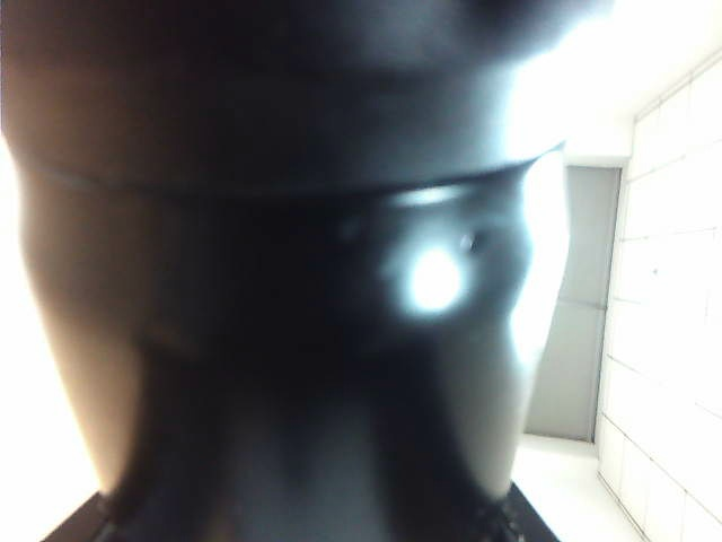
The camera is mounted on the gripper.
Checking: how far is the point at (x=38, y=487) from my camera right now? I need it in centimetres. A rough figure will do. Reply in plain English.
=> From the lens, the point at (x=38, y=487) is about 39 cm away.
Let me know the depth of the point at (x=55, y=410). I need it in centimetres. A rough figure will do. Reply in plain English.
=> Seen from the camera, the point at (x=55, y=410) lies at a depth of 41 cm.
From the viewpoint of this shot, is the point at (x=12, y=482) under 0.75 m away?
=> Yes.
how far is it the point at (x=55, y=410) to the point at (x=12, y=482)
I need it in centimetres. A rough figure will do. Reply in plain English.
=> Straight-line distance, the point at (x=55, y=410) to the point at (x=12, y=482): 6 cm.
